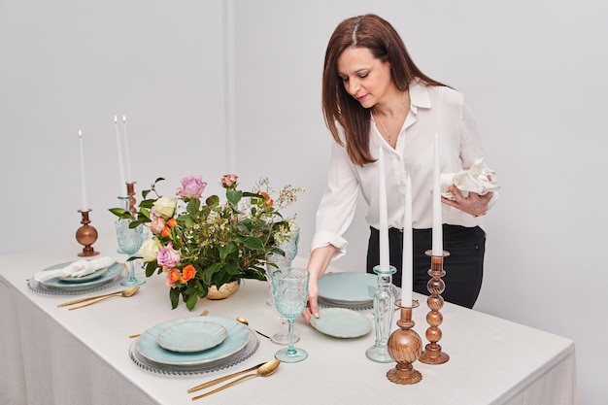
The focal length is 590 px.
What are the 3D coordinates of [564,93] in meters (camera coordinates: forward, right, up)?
(2.32, 1.03, 0.43)

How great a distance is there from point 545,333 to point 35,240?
277 cm

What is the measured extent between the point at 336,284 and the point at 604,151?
49.9 inches

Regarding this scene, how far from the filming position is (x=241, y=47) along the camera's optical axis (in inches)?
153

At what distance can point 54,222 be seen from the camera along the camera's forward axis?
3299 millimetres

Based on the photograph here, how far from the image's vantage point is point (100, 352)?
132 cm

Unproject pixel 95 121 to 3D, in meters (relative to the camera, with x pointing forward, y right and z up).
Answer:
(3.38, -1.20, 0.46)

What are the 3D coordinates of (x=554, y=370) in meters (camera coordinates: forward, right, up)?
(1.29, 0.55, -0.37)

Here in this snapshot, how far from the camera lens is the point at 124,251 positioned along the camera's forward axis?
5.95 feet

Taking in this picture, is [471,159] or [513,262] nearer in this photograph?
[471,159]

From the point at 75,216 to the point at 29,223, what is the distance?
0.24 meters

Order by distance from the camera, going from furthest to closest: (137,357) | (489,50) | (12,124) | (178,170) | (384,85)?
1. (178,170)
2. (12,124)
3. (489,50)
4. (384,85)
5. (137,357)

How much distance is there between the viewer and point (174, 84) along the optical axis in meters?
3.71

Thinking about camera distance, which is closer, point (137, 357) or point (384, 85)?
point (137, 357)

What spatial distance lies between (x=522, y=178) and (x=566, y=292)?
20.0 inches

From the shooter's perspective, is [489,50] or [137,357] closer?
[137,357]

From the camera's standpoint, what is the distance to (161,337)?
132cm

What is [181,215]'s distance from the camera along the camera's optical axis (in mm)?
1617

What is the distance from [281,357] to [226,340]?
0.47 ft

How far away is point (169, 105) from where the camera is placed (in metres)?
3.69

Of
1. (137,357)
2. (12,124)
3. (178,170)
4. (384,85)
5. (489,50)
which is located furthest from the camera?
(178,170)

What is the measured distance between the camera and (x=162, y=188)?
374cm

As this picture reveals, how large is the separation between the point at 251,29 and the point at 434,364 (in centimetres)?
300
